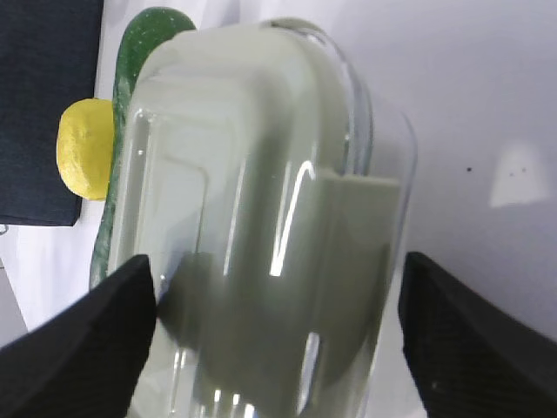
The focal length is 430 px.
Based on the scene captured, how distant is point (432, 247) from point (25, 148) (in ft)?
1.101

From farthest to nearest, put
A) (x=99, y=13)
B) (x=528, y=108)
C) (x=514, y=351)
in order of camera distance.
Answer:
(x=99, y=13) > (x=528, y=108) > (x=514, y=351)

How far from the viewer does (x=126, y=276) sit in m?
0.100

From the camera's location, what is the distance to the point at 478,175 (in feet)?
0.364

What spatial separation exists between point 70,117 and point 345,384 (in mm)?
247

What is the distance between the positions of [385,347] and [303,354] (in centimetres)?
5.0

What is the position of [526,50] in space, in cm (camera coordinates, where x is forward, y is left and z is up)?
(10.3, -5.9, 3.4)

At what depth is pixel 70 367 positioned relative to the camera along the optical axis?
73mm

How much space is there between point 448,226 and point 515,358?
0.050 metres

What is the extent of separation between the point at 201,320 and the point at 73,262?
0.347m

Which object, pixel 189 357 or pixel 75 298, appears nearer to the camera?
pixel 189 357

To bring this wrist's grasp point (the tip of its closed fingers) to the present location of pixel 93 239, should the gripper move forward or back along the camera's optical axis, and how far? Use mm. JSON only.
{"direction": "forward", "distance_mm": 236}

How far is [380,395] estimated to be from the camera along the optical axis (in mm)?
132

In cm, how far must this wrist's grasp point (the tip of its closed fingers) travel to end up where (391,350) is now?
4.2

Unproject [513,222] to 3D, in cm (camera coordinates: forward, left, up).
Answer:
(10.4, -5.6, -0.7)

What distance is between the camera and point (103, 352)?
87 mm

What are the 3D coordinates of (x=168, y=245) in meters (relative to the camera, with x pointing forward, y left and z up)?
(0.116, 0.030, -0.014)

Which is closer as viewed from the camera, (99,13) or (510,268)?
(510,268)

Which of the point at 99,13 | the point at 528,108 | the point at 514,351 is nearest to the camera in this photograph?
the point at 514,351

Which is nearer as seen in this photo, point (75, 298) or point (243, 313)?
point (243, 313)

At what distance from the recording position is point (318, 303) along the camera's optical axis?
89mm

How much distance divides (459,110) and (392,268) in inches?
1.94

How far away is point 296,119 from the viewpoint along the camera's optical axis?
3.42 inches

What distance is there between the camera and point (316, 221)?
0.086 m

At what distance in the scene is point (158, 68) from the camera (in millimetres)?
129

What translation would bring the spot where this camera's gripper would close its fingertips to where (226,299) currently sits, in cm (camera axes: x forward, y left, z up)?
(-2.7, 1.1, 0.2)

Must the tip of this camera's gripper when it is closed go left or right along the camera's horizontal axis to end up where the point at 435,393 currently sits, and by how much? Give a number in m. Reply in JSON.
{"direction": "right", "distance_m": 0.037}
